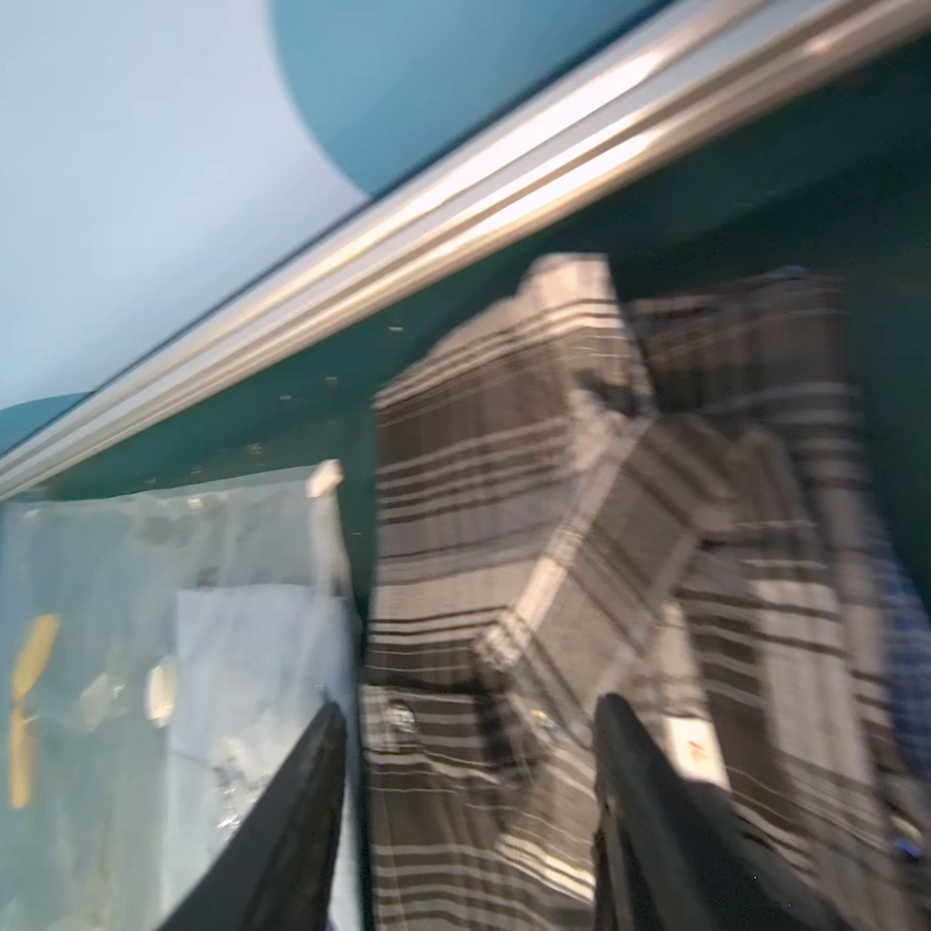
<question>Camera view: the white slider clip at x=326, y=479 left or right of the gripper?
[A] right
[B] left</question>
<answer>[B] left</answer>
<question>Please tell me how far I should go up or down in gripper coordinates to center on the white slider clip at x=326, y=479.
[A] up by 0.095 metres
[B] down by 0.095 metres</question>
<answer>[B] down by 0.095 metres</answer>
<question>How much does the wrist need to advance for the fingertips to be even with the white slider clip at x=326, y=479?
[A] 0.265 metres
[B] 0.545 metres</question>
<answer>[A] 0.265 metres</answer>
